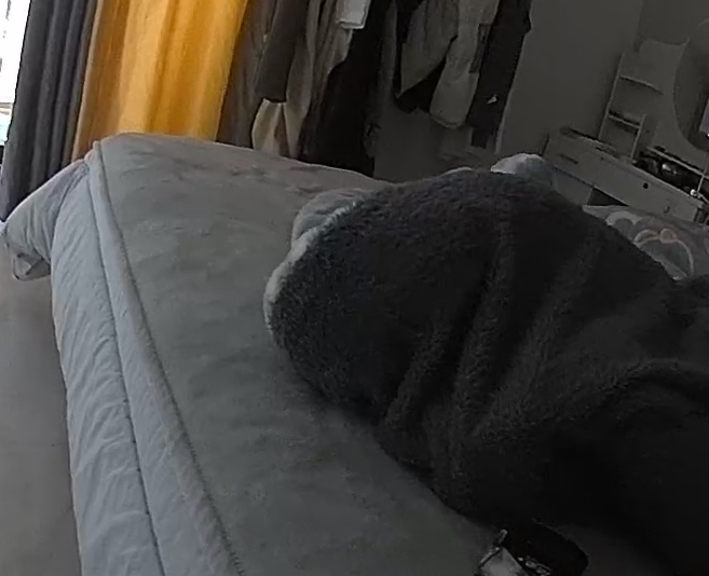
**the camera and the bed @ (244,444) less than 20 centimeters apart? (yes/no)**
No.

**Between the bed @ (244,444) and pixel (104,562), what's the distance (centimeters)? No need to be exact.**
17 centimeters.

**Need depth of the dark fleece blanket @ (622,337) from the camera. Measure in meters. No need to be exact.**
0.40 meters.

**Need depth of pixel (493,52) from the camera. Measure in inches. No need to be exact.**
81 inches.

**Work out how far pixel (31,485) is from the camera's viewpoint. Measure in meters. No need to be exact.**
0.86 meters.

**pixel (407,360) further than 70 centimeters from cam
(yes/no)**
No.

